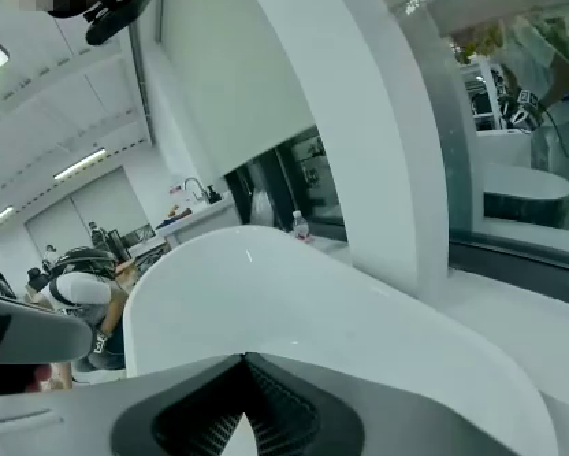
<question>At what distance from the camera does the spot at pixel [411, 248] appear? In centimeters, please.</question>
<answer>43.5 centimeters</answer>
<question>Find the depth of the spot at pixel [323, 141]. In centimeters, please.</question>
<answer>51.8 centimeters</answer>
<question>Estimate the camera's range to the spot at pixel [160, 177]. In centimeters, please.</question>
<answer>443.8 centimeters</answer>
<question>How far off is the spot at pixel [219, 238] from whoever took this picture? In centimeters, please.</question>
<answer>98.6 centimeters</answer>
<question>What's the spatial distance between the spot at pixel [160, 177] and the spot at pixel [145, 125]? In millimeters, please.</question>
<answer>1431 millimeters</answer>
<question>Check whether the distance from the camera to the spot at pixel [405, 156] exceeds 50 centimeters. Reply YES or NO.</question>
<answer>NO</answer>
